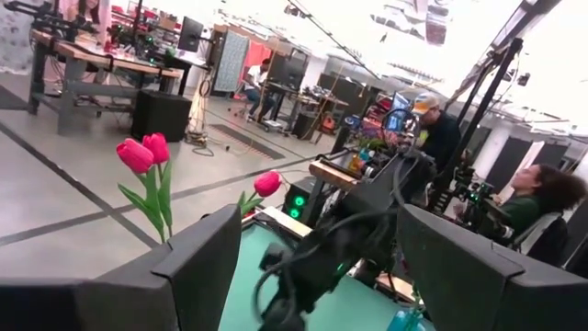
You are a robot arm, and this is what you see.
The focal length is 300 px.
For the green leaf at <250, 205>, what's the left/right correction for the gripper in cm? Left by 8.6 cm.
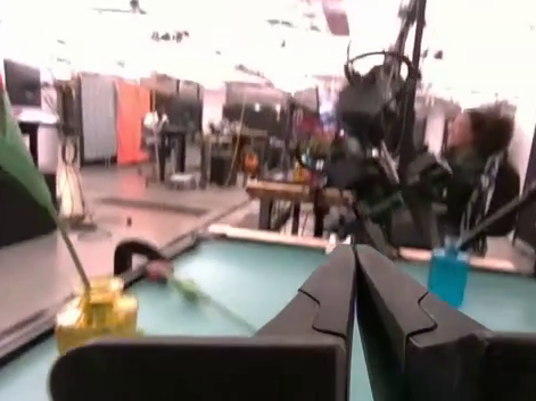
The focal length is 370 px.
For the broad green leaf at <6, 150>, what's the left/right correction for the gripper in cm? Left by 28.3 cm.
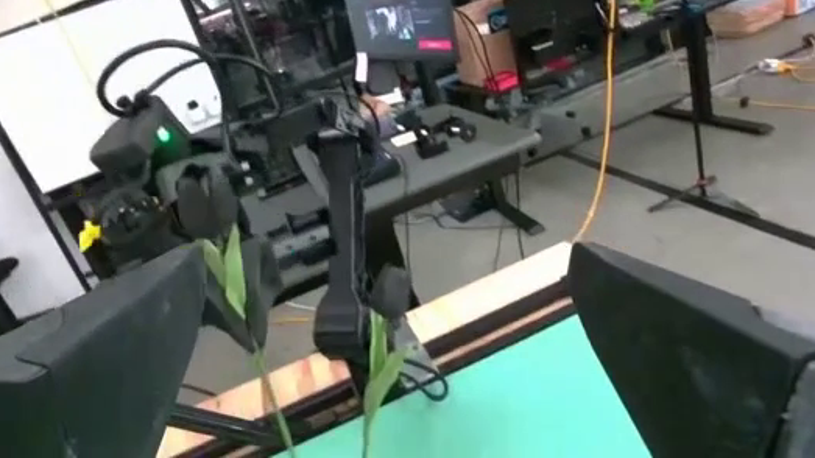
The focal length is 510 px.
For the broad green leaf at <236, 288>, what's the left/right correction for the gripper in cm? Left by 8.8 cm.
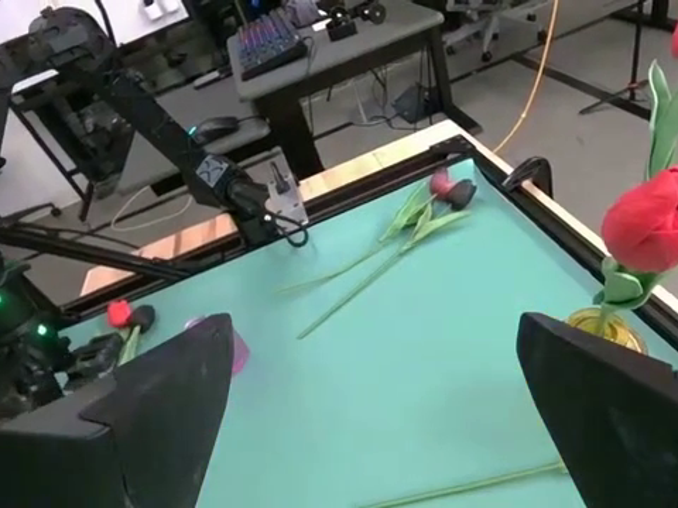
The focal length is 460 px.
For the broad green leaf at <661, 96>, what's the left/right correction for the gripper in cm? Right by 19.6 cm.
